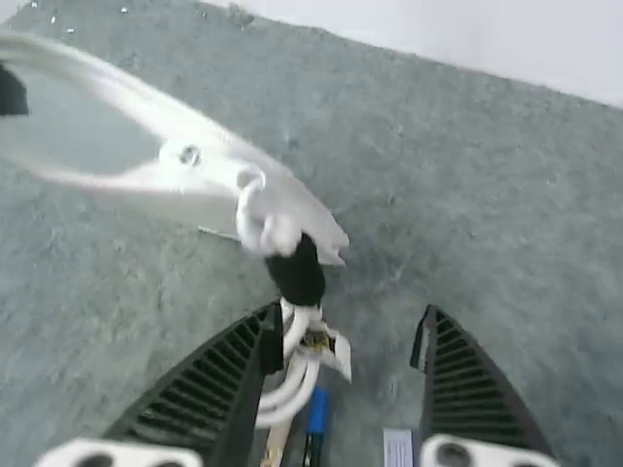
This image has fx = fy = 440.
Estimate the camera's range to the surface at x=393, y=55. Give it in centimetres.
Roughly 43.6 centimetres
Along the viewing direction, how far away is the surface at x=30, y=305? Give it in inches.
Roughly 13.1 inches
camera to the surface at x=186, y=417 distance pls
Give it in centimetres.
Roughly 8.4 centimetres
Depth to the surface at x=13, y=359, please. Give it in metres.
Roughly 0.309 metres
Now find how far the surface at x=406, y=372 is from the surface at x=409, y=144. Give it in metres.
Roughly 0.193 metres
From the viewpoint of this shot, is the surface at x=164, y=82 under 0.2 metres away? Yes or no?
No
